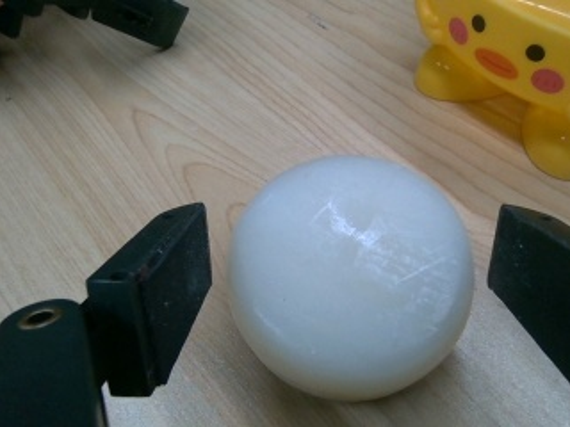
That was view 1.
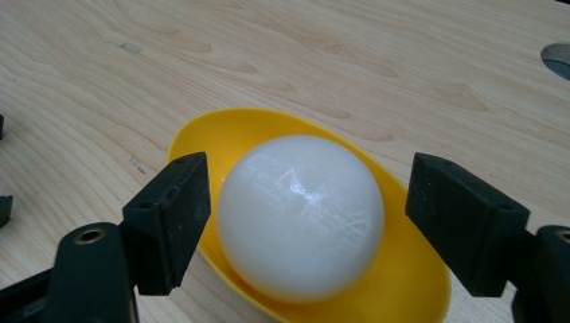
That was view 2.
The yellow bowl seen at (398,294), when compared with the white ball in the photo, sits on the right.
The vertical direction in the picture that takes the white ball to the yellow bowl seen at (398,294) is down.
